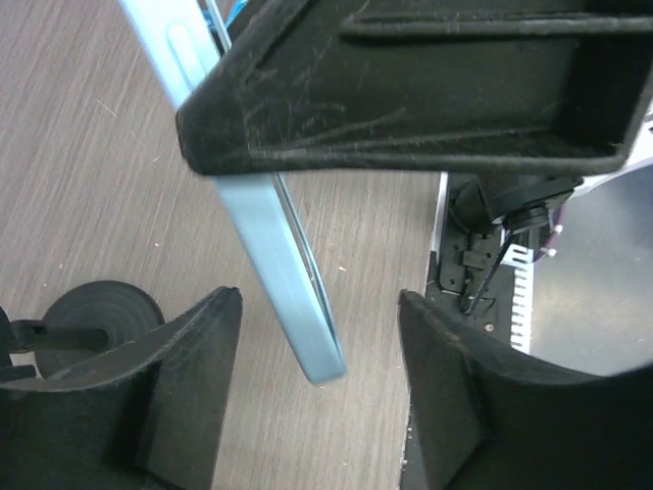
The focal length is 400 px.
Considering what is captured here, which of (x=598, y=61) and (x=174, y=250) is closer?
(x=598, y=61)

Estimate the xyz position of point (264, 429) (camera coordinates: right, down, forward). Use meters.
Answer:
(-0.060, 0.175, 0.384)

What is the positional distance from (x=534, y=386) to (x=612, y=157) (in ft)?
0.14

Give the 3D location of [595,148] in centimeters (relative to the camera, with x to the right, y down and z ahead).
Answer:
(4.9, -1.8, 7.3)

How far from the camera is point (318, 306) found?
108 millimetres

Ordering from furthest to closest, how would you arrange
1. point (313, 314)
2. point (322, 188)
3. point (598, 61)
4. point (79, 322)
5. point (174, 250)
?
point (322, 188), point (174, 250), point (79, 322), point (313, 314), point (598, 61)

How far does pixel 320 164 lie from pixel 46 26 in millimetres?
539

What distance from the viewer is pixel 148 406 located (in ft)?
0.23

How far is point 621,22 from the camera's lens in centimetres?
6.2

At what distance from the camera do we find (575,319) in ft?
1.53

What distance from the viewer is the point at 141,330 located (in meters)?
0.37

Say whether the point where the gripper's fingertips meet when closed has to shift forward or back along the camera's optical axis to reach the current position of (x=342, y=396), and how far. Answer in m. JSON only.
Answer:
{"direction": "forward", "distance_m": 0.254}

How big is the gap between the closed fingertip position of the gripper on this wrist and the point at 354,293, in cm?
28.5

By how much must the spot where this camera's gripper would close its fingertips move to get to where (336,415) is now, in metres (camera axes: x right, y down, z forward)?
(0.012, 0.150, 0.248)

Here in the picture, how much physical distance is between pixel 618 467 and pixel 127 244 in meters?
0.43

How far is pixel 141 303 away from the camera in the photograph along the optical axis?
38.1 centimetres

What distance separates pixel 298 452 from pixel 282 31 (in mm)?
396

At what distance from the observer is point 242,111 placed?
0.231 feet

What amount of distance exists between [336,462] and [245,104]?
395 mm

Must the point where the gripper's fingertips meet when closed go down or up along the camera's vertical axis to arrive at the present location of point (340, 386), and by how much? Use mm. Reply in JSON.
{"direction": "down", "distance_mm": 123}

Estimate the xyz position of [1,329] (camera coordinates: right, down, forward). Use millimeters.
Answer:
(-153, 39, 186)

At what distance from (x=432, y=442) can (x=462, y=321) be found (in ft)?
1.17

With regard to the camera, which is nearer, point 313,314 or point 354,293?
point 313,314

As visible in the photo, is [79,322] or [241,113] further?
[79,322]

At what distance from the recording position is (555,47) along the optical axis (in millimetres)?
71

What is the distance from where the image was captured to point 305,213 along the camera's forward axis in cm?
44.3

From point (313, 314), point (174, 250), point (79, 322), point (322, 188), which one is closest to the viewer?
point (313, 314)
